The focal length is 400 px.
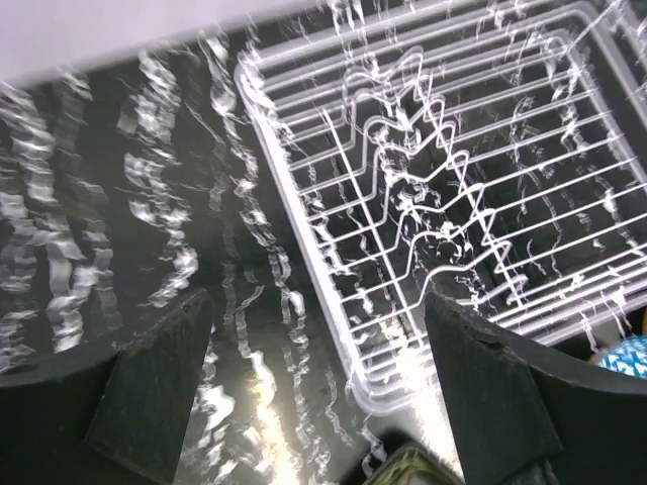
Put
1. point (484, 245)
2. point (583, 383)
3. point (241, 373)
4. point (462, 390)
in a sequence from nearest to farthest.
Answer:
point (583, 383)
point (462, 390)
point (241, 373)
point (484, 245)

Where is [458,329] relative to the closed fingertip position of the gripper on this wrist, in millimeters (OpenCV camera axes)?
(40, 5, -37)

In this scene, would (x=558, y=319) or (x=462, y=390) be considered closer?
(x=462, y=390)

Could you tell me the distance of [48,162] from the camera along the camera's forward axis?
438 mm

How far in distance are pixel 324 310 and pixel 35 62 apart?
16.74 inches

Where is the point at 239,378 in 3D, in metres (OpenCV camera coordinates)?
(-0.088, 0.135, 0.403)

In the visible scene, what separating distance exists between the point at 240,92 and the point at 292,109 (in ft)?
0.214

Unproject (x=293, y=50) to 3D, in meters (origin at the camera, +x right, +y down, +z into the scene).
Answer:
(-0.037, -0.235, 0.469)

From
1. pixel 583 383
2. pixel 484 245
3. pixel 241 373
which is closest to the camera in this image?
pixel 583 383

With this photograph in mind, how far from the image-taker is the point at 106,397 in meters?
0.075

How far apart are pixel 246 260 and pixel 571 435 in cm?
38.2

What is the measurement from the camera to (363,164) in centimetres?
44.5

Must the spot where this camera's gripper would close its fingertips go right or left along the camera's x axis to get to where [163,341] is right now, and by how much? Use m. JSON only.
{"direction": "left", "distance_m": 0.040}

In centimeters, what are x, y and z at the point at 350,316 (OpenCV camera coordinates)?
(2.7, 7.4, 41.6)

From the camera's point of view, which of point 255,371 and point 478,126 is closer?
point 255,371

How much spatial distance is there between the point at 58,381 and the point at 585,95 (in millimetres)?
576

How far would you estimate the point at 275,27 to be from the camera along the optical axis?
0.474 m

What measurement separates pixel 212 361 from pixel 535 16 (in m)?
0.559

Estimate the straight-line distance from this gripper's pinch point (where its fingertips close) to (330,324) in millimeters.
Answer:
272

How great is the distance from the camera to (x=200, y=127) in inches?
17.68

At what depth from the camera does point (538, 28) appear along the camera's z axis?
0.481m

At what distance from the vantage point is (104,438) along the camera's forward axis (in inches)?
2.95

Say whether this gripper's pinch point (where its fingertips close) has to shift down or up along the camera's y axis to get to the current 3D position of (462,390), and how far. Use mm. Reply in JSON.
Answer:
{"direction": "down", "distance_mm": 21}

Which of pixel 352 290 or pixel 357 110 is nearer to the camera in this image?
pixel 352 290

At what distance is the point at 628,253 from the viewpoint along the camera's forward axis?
1.426 feet

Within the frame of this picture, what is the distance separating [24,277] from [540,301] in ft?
1.816

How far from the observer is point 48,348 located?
403 mm
